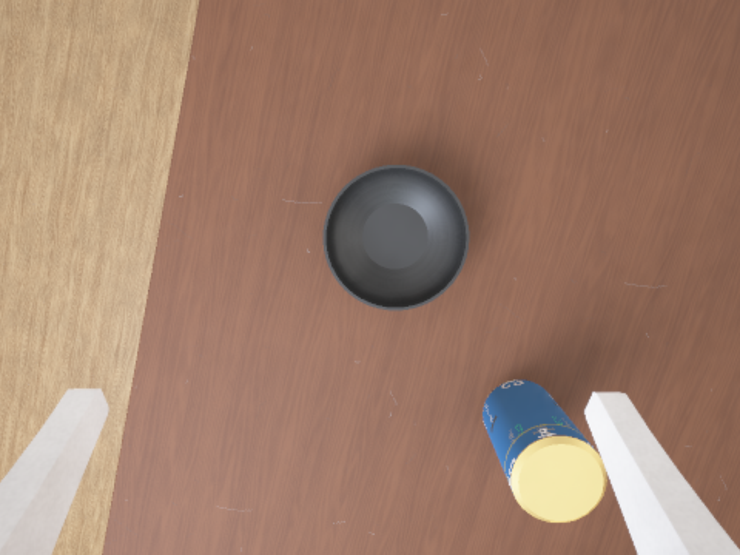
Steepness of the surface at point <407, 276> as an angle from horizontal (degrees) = 28 degrees
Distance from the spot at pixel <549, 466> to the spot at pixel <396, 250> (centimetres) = 21.2 cm
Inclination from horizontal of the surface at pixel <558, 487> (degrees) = 0 degrees
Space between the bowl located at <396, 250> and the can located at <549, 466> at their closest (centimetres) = 10.7 cm
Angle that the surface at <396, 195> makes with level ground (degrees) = 27 degrees
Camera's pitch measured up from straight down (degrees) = 9 degrees
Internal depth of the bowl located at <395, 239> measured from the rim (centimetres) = 3.2 cm
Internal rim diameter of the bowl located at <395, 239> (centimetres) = 11.7 cm
